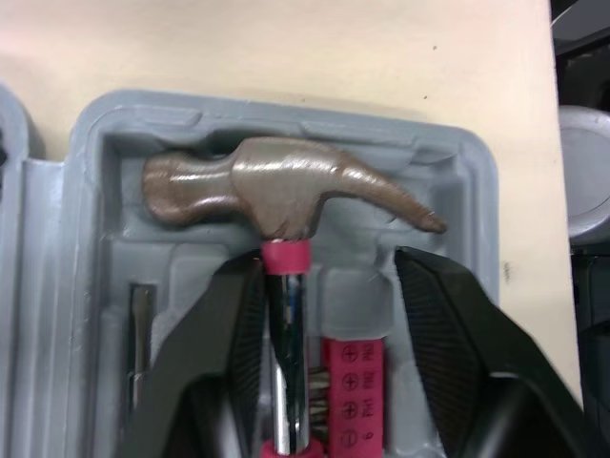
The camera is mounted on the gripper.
Query: Point to the moulded grey plastic case, then give the depth in m.
Result: (448,162), 0.119 m
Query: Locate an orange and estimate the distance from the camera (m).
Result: I can't see the orange here.
